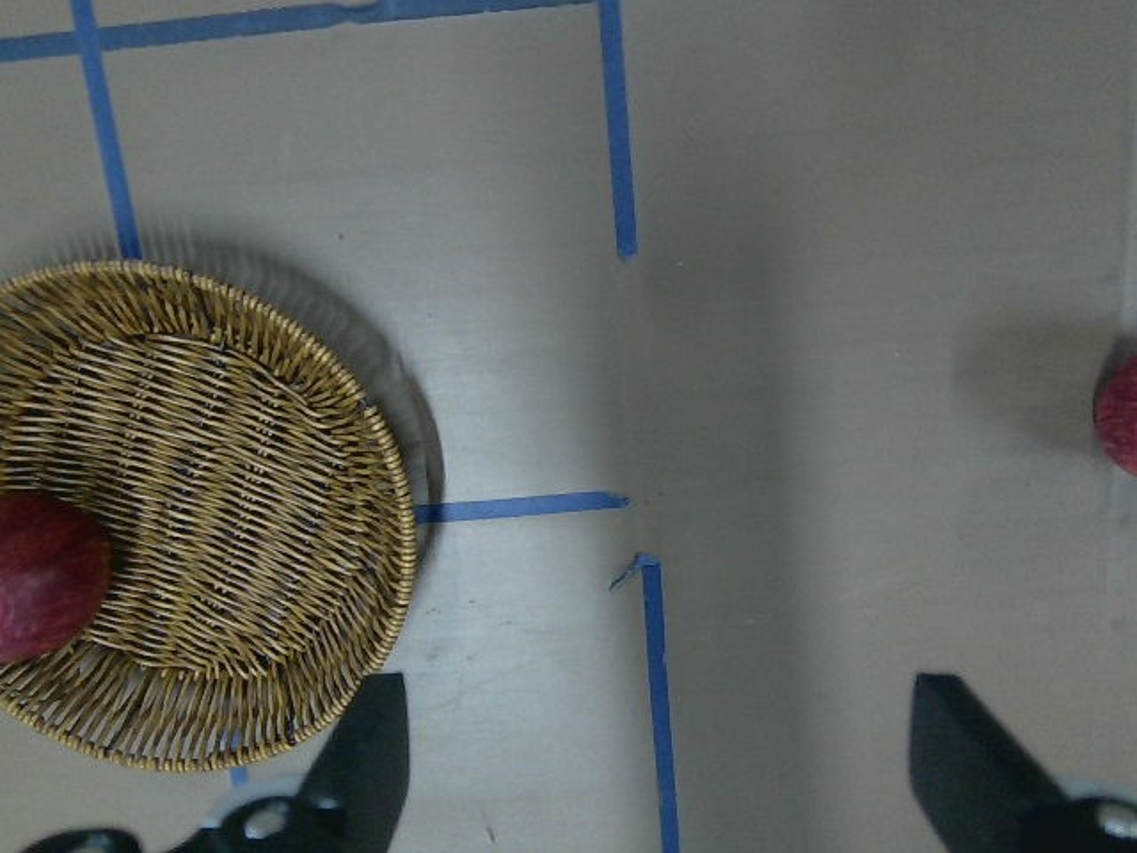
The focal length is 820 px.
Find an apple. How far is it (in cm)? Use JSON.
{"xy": [54, 546], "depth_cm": 36.8}
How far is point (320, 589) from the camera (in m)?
0.42
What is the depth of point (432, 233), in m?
0.39
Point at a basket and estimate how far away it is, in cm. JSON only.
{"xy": [167, 404], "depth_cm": 40.1}
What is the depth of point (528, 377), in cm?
40.4
